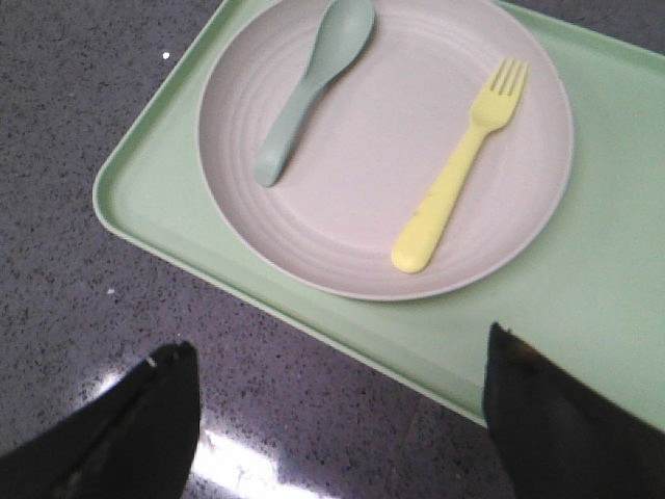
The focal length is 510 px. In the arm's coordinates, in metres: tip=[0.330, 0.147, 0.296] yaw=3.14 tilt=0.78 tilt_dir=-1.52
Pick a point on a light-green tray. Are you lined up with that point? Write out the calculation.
Light-green tray: at (602, 281)
Where the gripper would land, going straight down: (361, 429)
Gap right in the picture: about 0.142 m
Gap up in the picture: about 0.077 m
Picture right, in the arm's axes = (cos(yaw), sin(yaw)) = (cos(3.14), sin(3.14)) = (-1.000, 0.002)
Picture up, in the arm's axes = (-sin(yaw), cos(yaw)) = (-0.002, -1.000)
Move = gap right * picture right + gap up * picture up = 0.142 * (-1.000, 0.002) + 0.077 * (-0.002, -1.000) = (-0.142, -0.077) m
New position = tip + move = (0.330, 0.147) + (-0.142, -0.077) = (0.188, 0.070) m
Length of the move = sqrt((-0.142)^2 + (-0.077)^2) = 0.162 m
Lined up (within 0.02 m)? 0.162 >= 0.02, so no
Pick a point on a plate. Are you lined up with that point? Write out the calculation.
Plate: at (364, 177)
Where the gripper would land, going straight down: (361, 429)
Gap right in the picture: about 0.009 m
Gap up in the picture: about 0.151 m
Picture right, in the arm's axes = (cos(yaw), sin(yaw)) = (cos(3.14), sin(3.14)) = (-1.000, 0.002)
Picture up, in the arm's axes = (-sin(yaw), cos(yaw)) = (-0.002, -1.000)
Move = gap right * picture right + gap up * picture up = 0.009 * (-1.000, 0.002) + 0.151 * (-0.002, -1.000) = (-0.009, -0.151) m
New position = tip + move = (0.330, 0.147) + (-0.009, -0.151) = (0.321, -0.004) m
Length of the move = sqrt((-0.009)^2 + (-0.151)^2) = 0.151 m
Lined up (within 0.02 m)? 0.151 >= 0.02, so no
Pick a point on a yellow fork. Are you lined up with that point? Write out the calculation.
Yellow fork: at (457, 177)
Where the gripper would land, going straight down: (361, 429)
Gap right in the picture: about 0.066 m
Gap up in the picture: about 0.142 m
Picture right, in the arm's axes = (cos(yaw), sin(yaw)) = (cos(3.14), sin(3.14)) = (-1.000, 0.002)
Picture up, in the arm's axes = (-sin(yaw), cos(yaw)) = (-0.002, -1.000)
Move = gap right * picture right + gap up * picture up = 0.066 * (-1.000, 0.002) + 0.142 * (-0.002, -1.000) = (-0.066, -0.142) m
New position = tip + move = (0.330, 0.147) + (-0.066, -0.142) = (0.264, 0.005) m
Length of the move = sqrt((-0.066)^2 + (-0.142)^2) = 0.157 m
Lined up (within 0.02 m)? 0.157 >= 0.02, so no
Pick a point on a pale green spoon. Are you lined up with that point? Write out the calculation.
Pale green spoon: at (311, 87)
Where the gripper would land, going straight down: (361, 429)
Gap right in the picture: about -0.024 m
Gap up in the picture: about 0.218 m
Picture right, in the arm's axes = (cos(yaw), sin(yaw)) = (cos(3.14), sin(3.14)) = (-1.000, 0.002)
Picture up, in the arm's axes = (-sin(yaw), cos(yaw)) = (-0.002, -1.000)
Move = gap right * picture right + gap up * picture up = -0.024 * (-1.000, 0.002) + 0.218 * (-0.002, -1.000) = (0.024, -0.218) m
New position = tip + move = (0.330, 0.147) + (0.024, -0.218) = (0.354, -0.071) m
Length of the move = sqrt(0.024^2 + (-0.218)^2) = 0.219 m
Lined up (within 0.02 m)? 0.219 >= 0.02, so no
